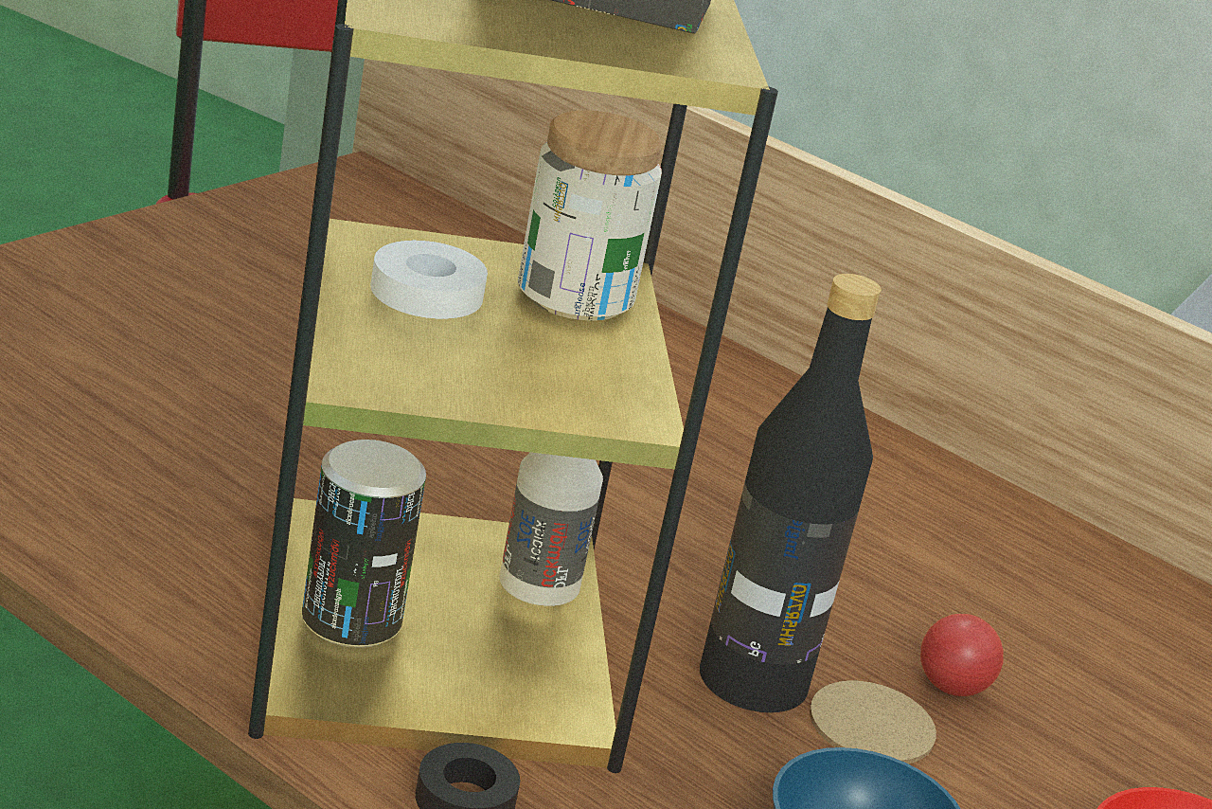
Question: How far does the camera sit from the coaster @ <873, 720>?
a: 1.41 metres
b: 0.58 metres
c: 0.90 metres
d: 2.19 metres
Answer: a

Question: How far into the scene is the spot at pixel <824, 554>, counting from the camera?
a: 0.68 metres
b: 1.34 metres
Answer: b

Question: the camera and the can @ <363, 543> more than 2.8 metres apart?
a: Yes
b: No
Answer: b

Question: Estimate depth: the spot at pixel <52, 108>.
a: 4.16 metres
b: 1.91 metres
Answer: a

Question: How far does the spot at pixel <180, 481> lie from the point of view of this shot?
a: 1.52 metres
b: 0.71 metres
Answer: a

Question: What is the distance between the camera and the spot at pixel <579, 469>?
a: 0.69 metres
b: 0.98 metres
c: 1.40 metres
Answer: c

